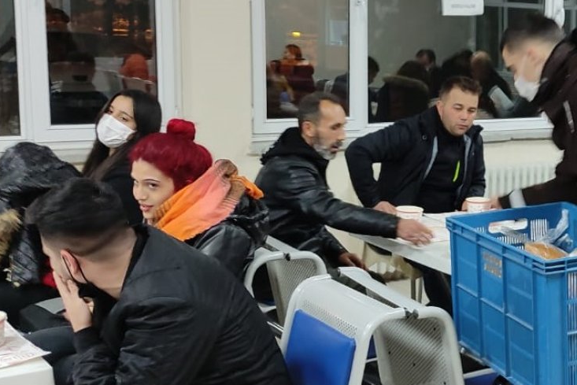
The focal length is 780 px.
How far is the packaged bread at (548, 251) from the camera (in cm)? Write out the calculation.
Endpoints: (524, 244), (566, 256)
Physical size ≈ 10.6 cm
Size in the image = √((566 − 524)² + (256 − 244)²) = 44 px
Distance from the camera = focal length × physical size ÷ size in the image = 780 × 10.6 ÷ 44 = 187.9 cm
